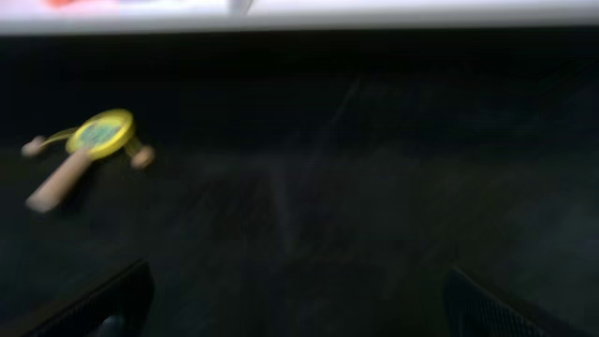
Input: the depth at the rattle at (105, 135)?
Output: about 27.4 centimeters
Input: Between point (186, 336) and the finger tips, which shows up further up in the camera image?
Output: the finger tips
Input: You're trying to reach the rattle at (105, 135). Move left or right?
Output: left
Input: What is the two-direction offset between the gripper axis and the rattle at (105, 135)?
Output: 17.7 centimeters to the left / 2.7 centimeters down
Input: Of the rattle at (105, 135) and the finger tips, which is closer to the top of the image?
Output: the rattle at (105, 135)
